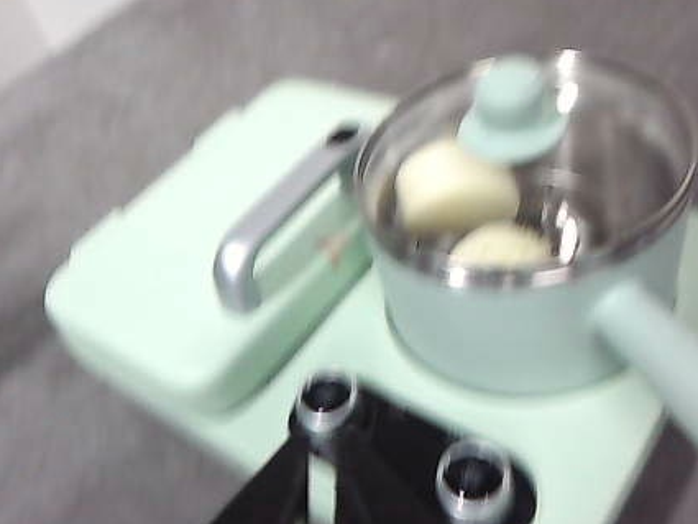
From the viewpoint of this photo, the steamer located at column 519, row 327 is 32.8 centimetres away.
The distance from the camera to the spot at column 27, row 450 comes out to 48.4 centimetres.
Looking through the camera, the spot at column 567, row 473 is about 33.5 centimetres away.
